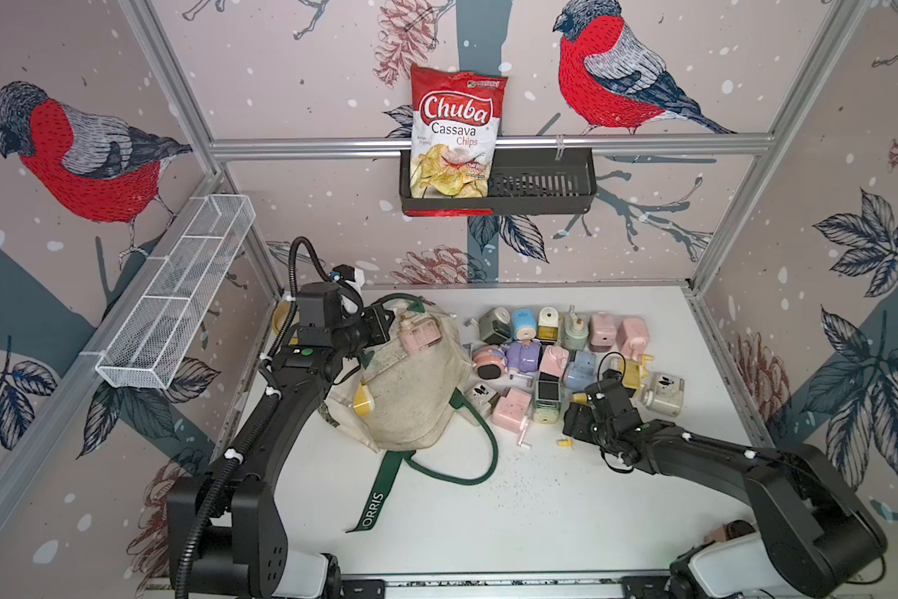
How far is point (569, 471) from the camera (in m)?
0.900
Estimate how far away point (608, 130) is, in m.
0.956
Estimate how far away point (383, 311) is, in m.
0.757
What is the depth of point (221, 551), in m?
0.436
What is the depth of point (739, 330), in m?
1.100
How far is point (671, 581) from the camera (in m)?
0.673
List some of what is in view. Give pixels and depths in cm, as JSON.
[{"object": "pale green sharpener", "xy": [575, 337], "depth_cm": 104.7}, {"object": "pink square sharpener", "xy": [634, 334], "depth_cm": 103.5}, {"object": "white wire mesh basket", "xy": [140, 355], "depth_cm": 70.2}, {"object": "red cassava chips bag", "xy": [453, 144], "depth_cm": 86.3}]
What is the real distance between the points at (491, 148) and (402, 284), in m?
0.514
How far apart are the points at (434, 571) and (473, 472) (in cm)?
19.0
